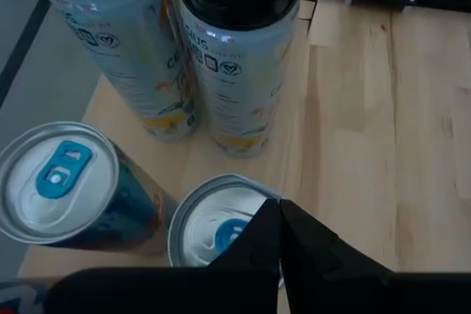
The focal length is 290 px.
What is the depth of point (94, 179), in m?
0.119
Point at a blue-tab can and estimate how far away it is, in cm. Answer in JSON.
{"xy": [73, 198], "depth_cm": 11.6}
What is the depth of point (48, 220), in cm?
11.3
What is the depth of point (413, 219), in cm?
40.4
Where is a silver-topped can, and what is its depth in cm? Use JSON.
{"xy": [240, 31], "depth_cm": 12.5}
